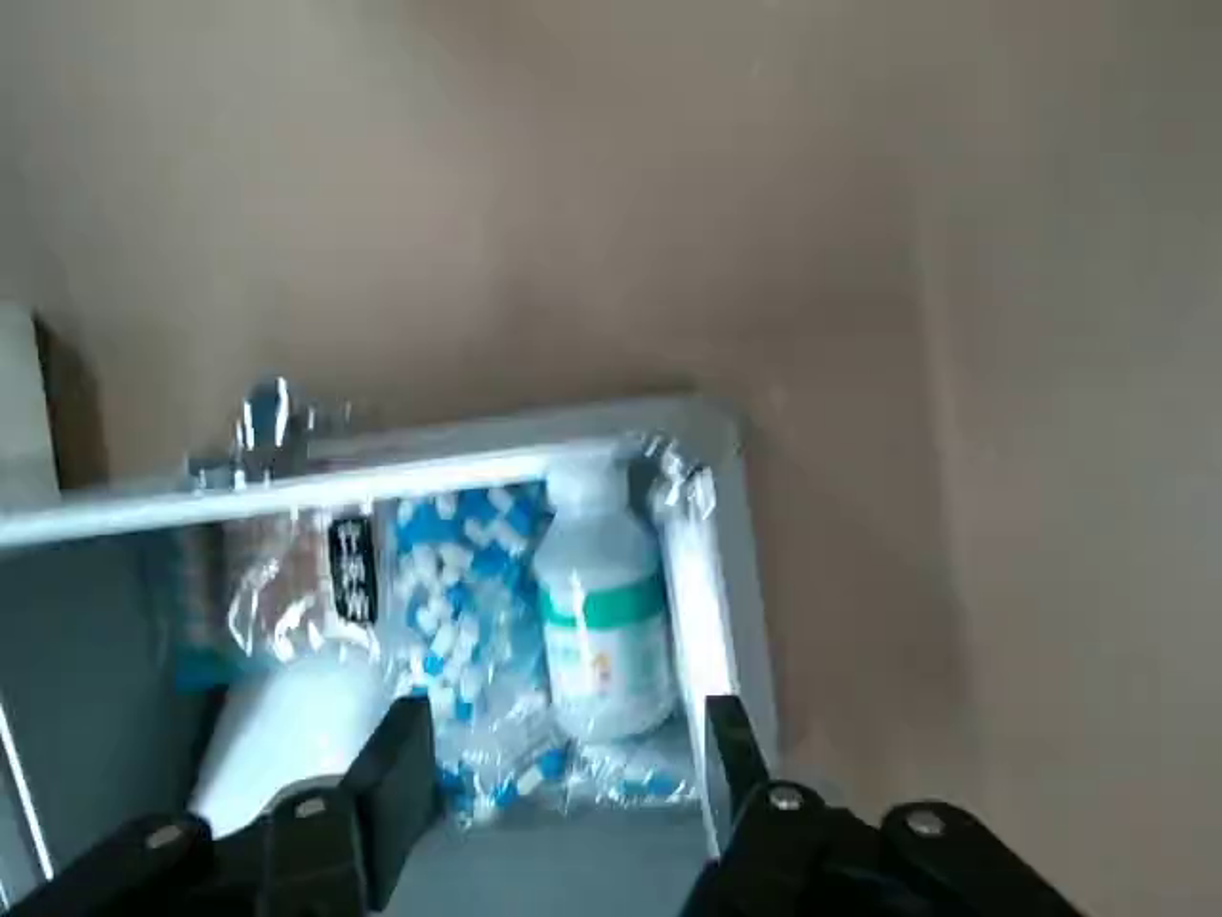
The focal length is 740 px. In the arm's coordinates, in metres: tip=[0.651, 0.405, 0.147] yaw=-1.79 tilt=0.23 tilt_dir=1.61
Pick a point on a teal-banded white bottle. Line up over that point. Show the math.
Teal-banded white bottle: at (596, 558)
Spot straight below the gripper: (655, 571)
Gap right in the picture: about -0.019 m
Gap up in the picture: about 0.005 m
Picture right, in the arm's axes = (cos(yaw), sin(yaw)) = (cos(-1.79), sin(-1.79)) = (-0.217, -0.976)
Picture up, in the arm's axes = (-sin(yaw), cos(yaw)) = (0.976, -0.217)
Move = gap right * picture right + gap up * picture up = -0.019 * (-0.217, -0.976) + 0.005 * (0.976, -0.217) = (0.009, 0.017) m
New position = tip + move = (0.651, 0.405) + (0.009, 0.017) = (0.660, 0.422) m
Distance to move = sqrt(0.009^2 + 0.017^2) = 0.019 m
Lined up to begin with (within 0.02 m)? 0.019 < 0.02, so yes
